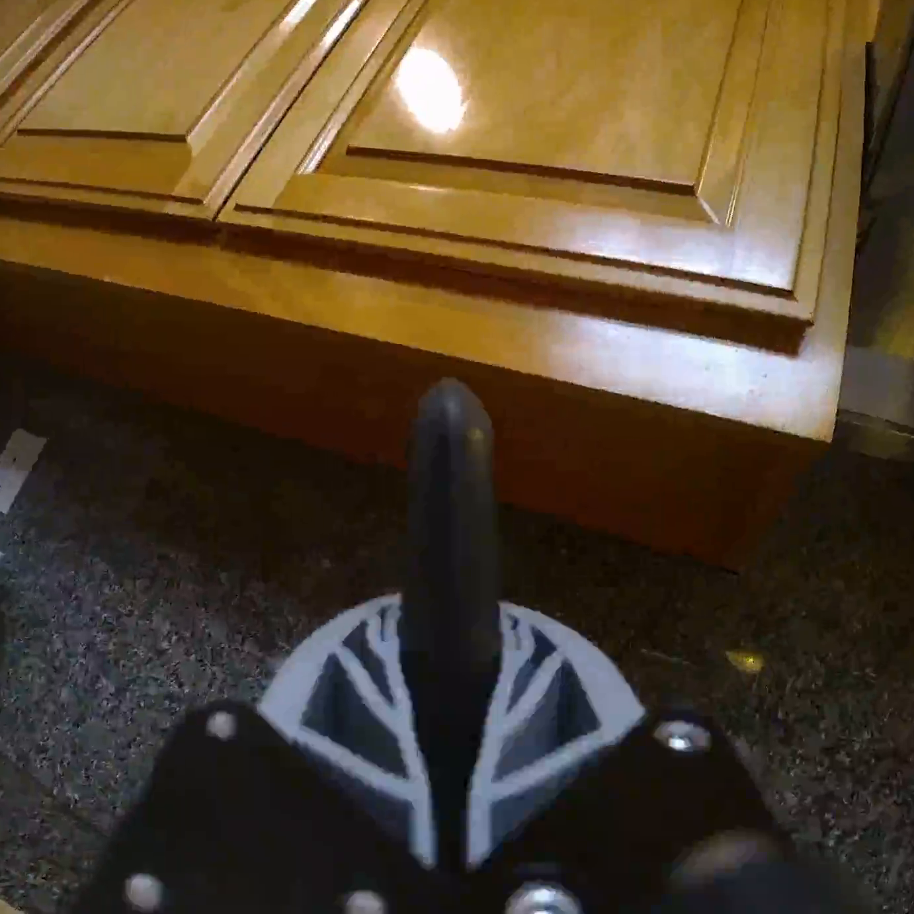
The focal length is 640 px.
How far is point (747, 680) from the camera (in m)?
0.52
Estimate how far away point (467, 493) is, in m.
0.10
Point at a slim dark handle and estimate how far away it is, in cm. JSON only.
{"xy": [451, 599], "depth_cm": 10.0}
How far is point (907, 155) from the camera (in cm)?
37.6
